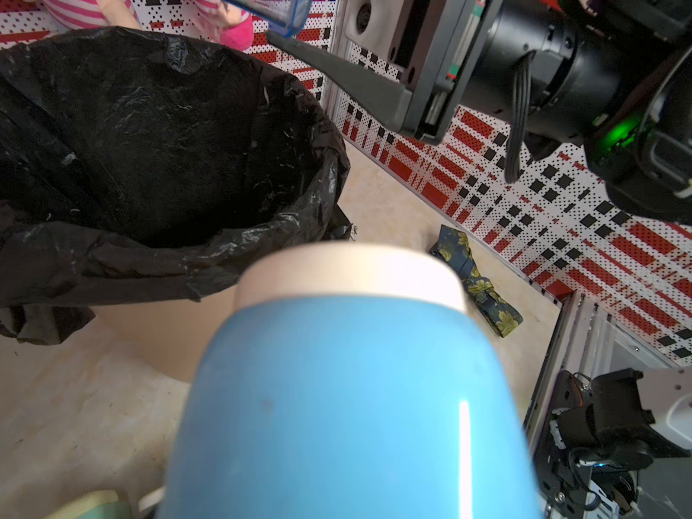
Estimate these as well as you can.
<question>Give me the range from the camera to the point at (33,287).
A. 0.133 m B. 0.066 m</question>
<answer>A.</answer>
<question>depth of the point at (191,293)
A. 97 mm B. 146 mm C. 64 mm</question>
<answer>B.</answer>
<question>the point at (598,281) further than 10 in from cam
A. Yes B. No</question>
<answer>A.</answer>
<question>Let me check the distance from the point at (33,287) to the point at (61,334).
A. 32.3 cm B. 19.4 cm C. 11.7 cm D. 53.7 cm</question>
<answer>C.</answer>
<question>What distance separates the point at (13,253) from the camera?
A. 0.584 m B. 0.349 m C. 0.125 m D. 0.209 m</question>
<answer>C.</answer>
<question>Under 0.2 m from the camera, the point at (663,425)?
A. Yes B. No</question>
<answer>B.</answer>
